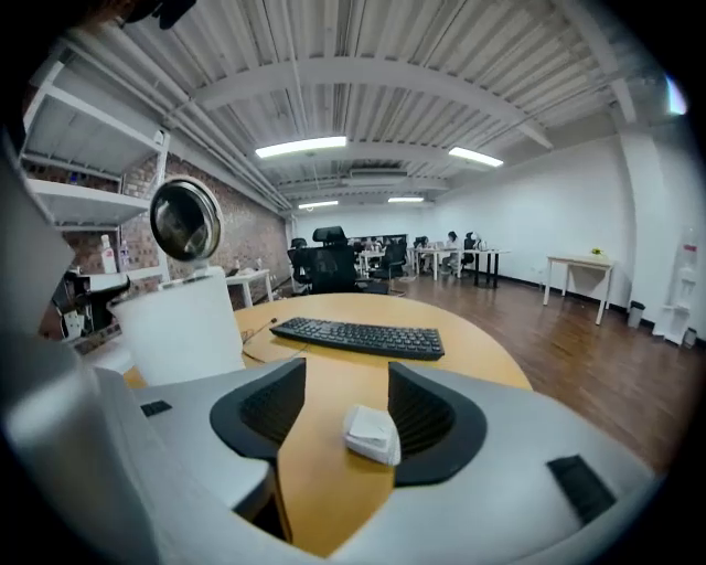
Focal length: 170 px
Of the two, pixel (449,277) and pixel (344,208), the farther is pixel (344,208).
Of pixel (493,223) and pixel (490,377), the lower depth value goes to pixel (490,377).
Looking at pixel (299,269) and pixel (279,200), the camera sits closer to pixel (299,269).
